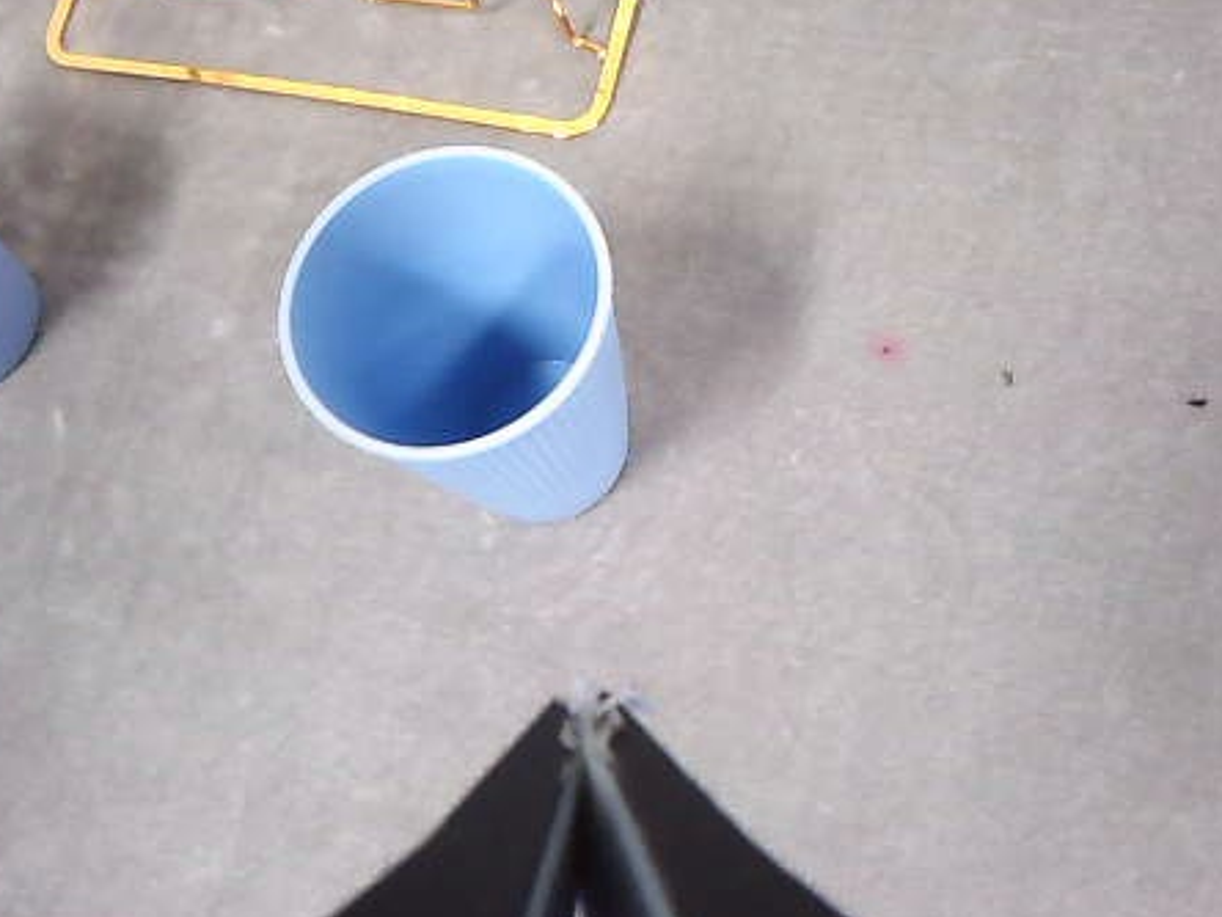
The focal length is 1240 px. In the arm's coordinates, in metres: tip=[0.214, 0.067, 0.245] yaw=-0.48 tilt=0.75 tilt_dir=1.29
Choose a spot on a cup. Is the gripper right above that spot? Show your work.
Cup: pixel (444, 326)
Where the gripper would land: (739, 874)
Gap right in the image ~ -0.078 m
Gap up in the image ~ 0.152 m
Image right, in the arm's axes = (cos(yaw), sin(yaw)) = (cos(-0.48), sin(-0.48)) = (0.887, -0.462)
Image up, in the arm's axes = (-sin(yaw), cos(yaw)) = (0.462, 0.887)
Move = gap right * image right + gap up * image up = -0.078 * (0.887, -0.462) + 0.152 * (0.462, 0.887) = (0.001, 0.171) m
Target = tip + move = (0.214, 0.067) + (0.001, 0.171) = (0.215, 0.238) m
Length of the move = sqrt(0.001**2 + 0.171**2) = 0.171 m
Lined up (within 0.02 m)? 0.171 >= 0.02, so no
